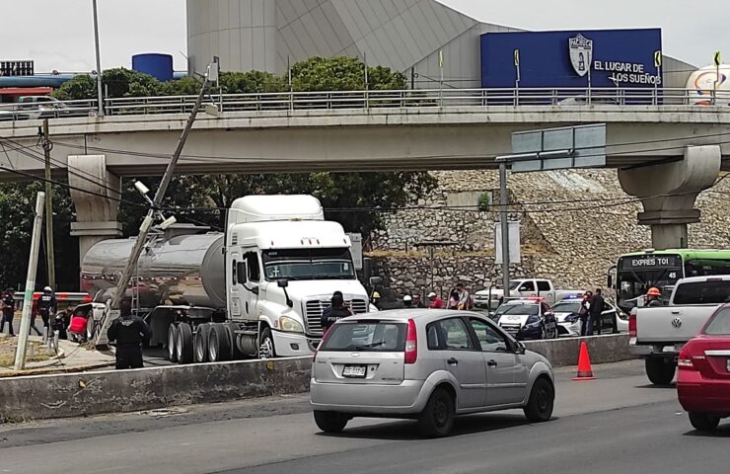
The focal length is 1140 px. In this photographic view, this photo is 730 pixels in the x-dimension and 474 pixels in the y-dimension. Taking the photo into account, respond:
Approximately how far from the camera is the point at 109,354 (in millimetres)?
32531

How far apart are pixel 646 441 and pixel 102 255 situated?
27526mm

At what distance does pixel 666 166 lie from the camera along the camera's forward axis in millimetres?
48094

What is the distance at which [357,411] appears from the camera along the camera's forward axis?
1419 cm

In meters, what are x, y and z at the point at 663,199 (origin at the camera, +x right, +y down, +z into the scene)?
(12.79, -1.59, 48.97)

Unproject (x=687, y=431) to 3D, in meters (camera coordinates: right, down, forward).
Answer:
(4.05, 2.43, 14.35)

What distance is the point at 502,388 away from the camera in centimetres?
1504

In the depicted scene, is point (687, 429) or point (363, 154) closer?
point (687, 429)

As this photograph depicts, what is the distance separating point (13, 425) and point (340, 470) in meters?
6.71

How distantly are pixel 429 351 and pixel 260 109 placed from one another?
124 ft

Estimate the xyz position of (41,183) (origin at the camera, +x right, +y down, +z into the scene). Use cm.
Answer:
(-1581, -263, 5591)

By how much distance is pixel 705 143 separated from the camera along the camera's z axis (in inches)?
1865

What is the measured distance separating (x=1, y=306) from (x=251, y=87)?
27.4m

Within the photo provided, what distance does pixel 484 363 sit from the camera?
583 inches

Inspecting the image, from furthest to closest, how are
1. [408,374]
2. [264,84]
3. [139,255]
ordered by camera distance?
[264,84] > [139,255] > [408,374]

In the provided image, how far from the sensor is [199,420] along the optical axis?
16.9m

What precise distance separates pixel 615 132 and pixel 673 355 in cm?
2694

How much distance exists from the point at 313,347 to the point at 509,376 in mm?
10108

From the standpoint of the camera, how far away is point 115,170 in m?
47.2

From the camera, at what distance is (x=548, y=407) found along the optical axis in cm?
1591

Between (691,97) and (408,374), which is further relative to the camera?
(691,97)

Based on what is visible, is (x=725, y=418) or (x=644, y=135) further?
(x=644, y=135)

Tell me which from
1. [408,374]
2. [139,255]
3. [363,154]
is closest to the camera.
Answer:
[408,374]
